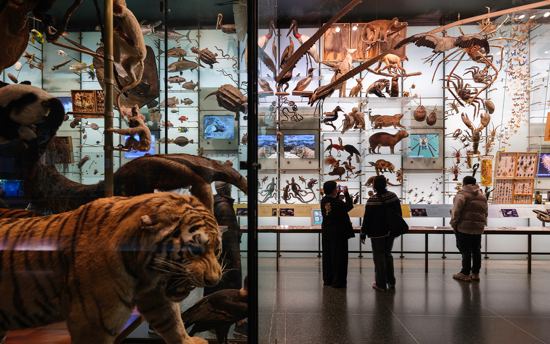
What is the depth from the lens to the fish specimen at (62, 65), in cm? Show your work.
Edges: (51, 68), (72, 59)
Physical size across the line of sight: about 6.3 cm
Apparent size = sqrt((72 - 51)^2 + (68 - 59)^2) = 23 px
Focal length: about 270 px
Distance = focal length * physical size / apparent size = 270 * 6.3 / 23 = 74.0 cm
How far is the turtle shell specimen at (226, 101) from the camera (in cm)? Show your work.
Edges: (213, 91), (247, 113)
Physical size across the line of sight: about 12.7 cm
Apparent size = sqrt((247 - 213)^2 + (113 - 91)^2) = 40 px
Distance = focal length * physical size / apparent size = 270 * 12.7 / 40 = 85.7 cm
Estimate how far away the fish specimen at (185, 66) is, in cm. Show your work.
Edges: (167, 70), (204, 66)
Physical size across the line of sight: about 11.1 cm
Apparent size = sqrt((204 - 167)^2 + (70 - 66)^2) = 37 px
Distance = focal length * physical size / apparent size = 270 * 11.1 / 37 = 81.0 cm
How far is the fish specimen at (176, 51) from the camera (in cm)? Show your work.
Edges: (167, 54), (186, 52)
Physical size across the line of sight: about 5.7 cm
Apparent size = sqrt((186 - 167)^2 + (54 - 52)^2) = 19 px
Distance = focal length * physical size / apparent size = 270 * 5.7 / 19 = 81.0 cm
